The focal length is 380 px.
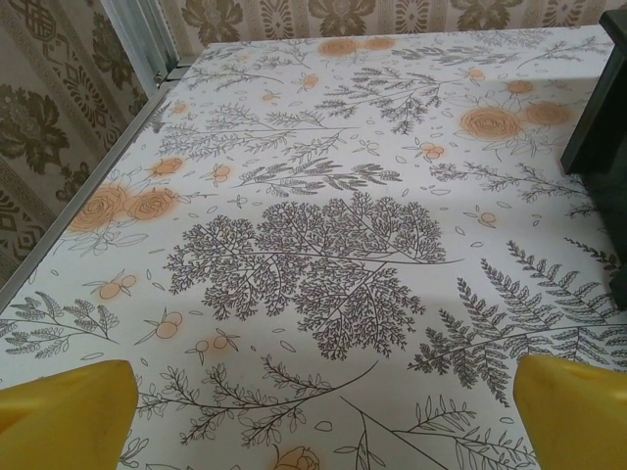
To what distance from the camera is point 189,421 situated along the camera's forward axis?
16.2cm

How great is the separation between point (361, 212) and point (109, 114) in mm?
315

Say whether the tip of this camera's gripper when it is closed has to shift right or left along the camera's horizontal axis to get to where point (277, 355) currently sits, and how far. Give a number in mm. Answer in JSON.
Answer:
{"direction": "left", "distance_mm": 20}

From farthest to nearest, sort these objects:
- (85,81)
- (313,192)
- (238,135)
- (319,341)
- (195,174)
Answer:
(85,81) → (238,135) → (195,174) → (313,192) → (319,341)

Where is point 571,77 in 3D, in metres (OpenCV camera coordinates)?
(0.199, -0.124, 0.295)

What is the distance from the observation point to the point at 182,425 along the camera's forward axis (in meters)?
0.161

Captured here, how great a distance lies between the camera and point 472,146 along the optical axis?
0.842ft

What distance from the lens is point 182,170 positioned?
0.906 feet

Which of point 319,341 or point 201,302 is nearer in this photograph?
point 319,341

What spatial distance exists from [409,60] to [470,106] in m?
0.090

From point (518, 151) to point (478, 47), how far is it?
0.152 meters

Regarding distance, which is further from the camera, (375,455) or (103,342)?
(103,342)

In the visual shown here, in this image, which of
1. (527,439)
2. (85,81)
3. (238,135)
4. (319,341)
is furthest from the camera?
(85,81)

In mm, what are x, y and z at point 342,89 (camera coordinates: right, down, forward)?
(22, -124, 324)

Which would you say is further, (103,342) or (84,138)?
(84,138)

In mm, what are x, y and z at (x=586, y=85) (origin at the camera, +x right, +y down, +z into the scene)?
(204, -114, 286)

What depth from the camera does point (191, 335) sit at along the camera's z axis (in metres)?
0.189

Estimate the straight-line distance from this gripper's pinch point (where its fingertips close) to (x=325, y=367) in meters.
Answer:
0.081

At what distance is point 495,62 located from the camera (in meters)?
0.325

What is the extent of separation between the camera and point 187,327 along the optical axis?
0.192m

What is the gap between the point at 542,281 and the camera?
185mm

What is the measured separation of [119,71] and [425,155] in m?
0.346

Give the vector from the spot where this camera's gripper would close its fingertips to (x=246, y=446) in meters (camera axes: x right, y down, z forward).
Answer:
(-0.030, 0.051, 0.059)

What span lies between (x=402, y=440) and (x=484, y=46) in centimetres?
34.1

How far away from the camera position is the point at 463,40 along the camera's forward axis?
356mm

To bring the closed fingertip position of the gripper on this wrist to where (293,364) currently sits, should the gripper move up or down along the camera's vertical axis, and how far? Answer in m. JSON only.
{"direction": "down", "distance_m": 0.024}

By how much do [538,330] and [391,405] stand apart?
2.96 inches
